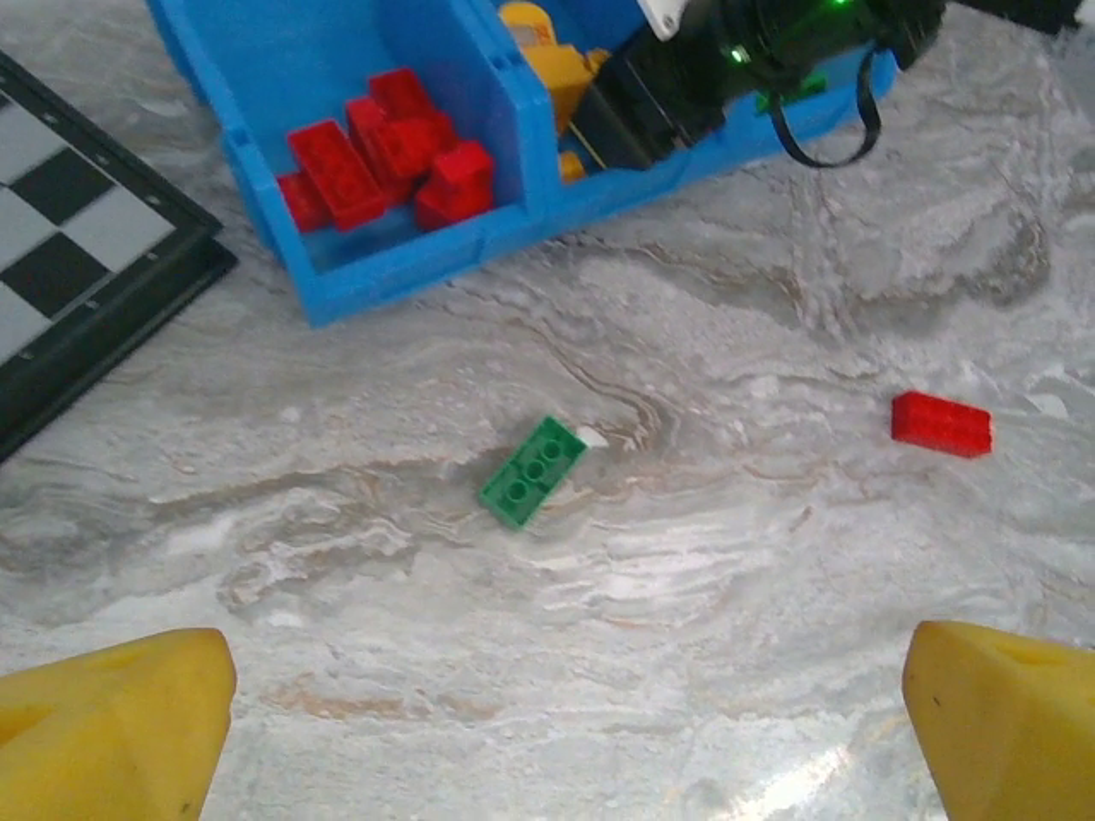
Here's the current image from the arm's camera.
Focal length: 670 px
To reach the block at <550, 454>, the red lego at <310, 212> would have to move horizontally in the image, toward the right.
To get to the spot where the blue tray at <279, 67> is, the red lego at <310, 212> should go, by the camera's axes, 4.1 centimetres to the left, 11.7 centimetres up and 5.0 centimetres forward.
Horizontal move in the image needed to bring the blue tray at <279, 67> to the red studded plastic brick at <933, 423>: right.
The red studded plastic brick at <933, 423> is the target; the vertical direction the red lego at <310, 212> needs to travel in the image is down.
